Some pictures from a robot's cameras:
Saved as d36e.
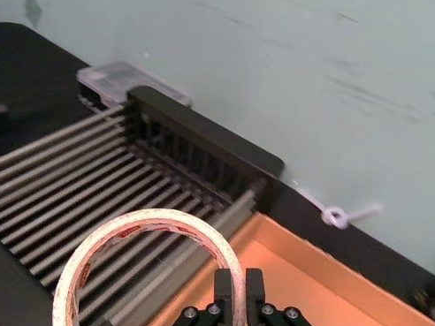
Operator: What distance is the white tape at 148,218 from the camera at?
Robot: 190 mm
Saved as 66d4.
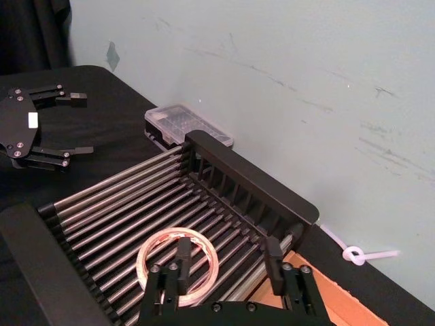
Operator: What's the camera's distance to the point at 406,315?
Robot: 323 mm
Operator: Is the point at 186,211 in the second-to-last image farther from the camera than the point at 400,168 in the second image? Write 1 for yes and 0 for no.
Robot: 1
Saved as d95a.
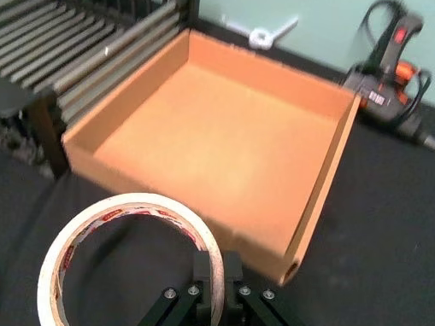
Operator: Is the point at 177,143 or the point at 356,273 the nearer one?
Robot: the point at 356,273
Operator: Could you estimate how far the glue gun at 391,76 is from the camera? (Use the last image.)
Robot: 338 mm
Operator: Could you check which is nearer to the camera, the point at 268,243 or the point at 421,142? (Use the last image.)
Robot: the point at 268,243
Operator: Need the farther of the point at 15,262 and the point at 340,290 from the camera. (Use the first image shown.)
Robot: the point at 340,290
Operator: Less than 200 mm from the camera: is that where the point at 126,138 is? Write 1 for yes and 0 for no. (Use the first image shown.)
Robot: 0
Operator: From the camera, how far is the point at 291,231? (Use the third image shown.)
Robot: 274 mm
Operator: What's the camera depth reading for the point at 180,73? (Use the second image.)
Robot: 528 mm
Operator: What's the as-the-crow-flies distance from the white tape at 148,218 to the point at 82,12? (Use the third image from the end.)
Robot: 553 mm
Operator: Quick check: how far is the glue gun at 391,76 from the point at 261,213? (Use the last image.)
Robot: 196 mm
